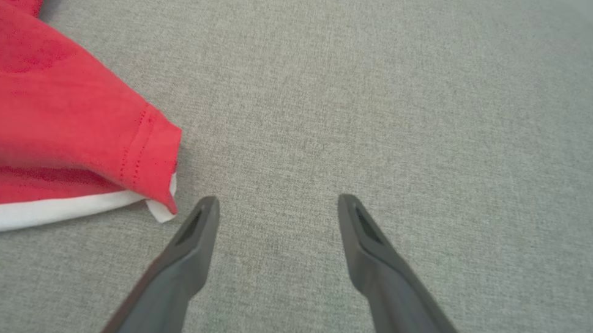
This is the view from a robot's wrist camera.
Prompt: What's the range from the camera to point (115, 264)? (in millimetres) Format: JSON
Response: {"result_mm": 128}

Prompt: Measure how far point (58, 259) and point (174, 22) are from each other. (in millimetres) Format: JSON
Response: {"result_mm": 163}

Prompt: depth from camera for point (443, 238)
(in millimetres) Format: JSON
Response: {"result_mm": 160}

Prompt: From this vantage point, how far off is point (58, 259)? (in millimetres) Format: JSON
Response: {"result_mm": 125}

Prompt: Tell me the distance between point (443, 238) and point (460, 223). (in millimetres) Format: JSON
Response: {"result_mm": 14}

Prompt: Please report the distance between the lens and point (174, 22). (in millimetres) Format: JSON
Response: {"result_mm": 203}

